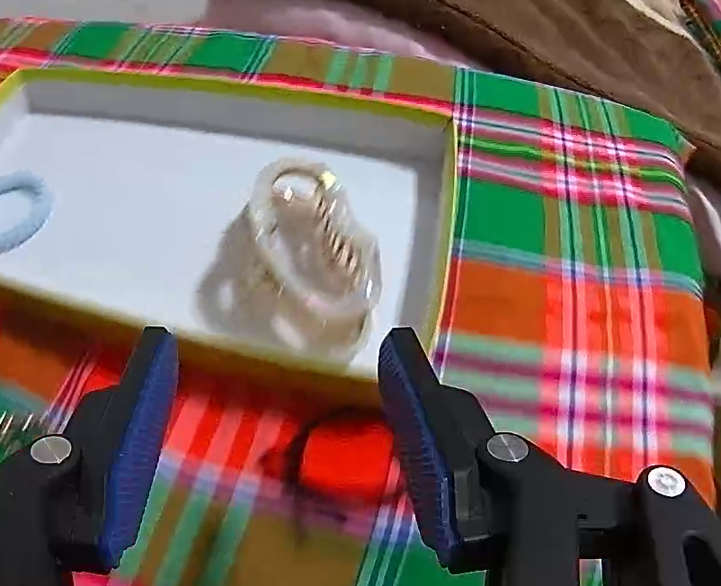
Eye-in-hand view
How far from the camera would you say pixel <341, 507> is?
A: 19 centimeters
B: 3 centimeters
C: 6 centimeters
D: 11 centimeters
Answer: A
So how far away from us is pixel <388, 235> in this picture?
A: 53 centimeters
B: 107 centimeters
C: 27 centimeters
D: 13 centimeters
Answer: C
What's the distance between pixel <322, 312> and pixel <18, 485>?
A: 8 centimeters
B: 14 centimeters
Answer: B
How far into the scene is pixel <180, 456>, counting from the camera?
A: 8 centimeters
B: 13 centimeters
C: 31 centimeters
D: 20 centimeters
Answer: D
At what distance from the camera does pixel <18, 485> appear?
A: 24 centimeters
B: 7 centimeters
C: 12 centimeters
Answer: B
does the camera sit more than 10 centimeters from pixel <558, 507>
A: Yes
B: No
Answer: B
I'd like the distance from the camera to pixel <191, 291>.
A: 104 centimeters
B: 50 centimeters
C: 24 centimeters
Answer: C
For the log: distance between pixel <341, 507> and pixel <558, 507>?
A: 23 centimeters
B: 39 centimeters
C: 68 centimeters
D: 13 centimeters
Answer: D
